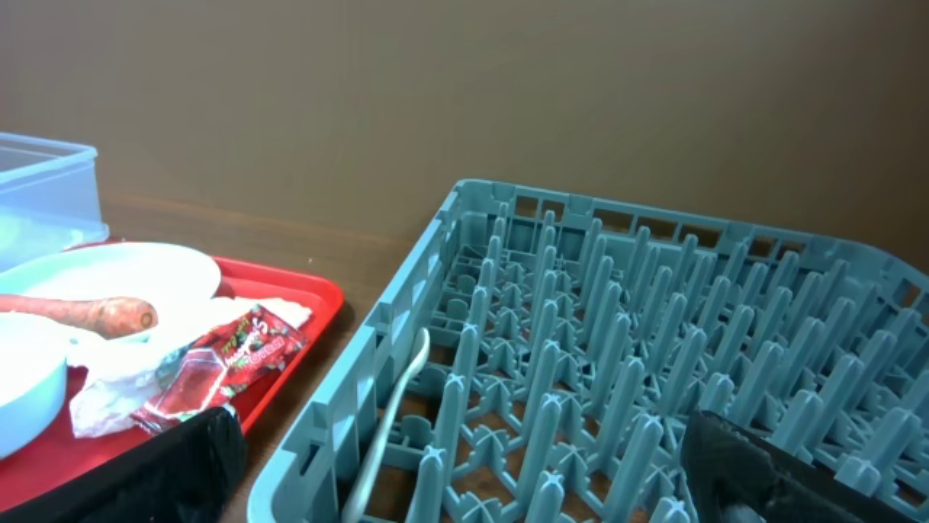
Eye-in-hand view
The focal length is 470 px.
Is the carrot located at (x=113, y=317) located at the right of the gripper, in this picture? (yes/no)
no
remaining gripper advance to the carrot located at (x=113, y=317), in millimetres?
234 millimetres
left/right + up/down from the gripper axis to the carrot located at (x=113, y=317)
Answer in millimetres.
267 millimetres left and 117 millimetres down
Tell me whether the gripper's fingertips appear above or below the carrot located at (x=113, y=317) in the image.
below
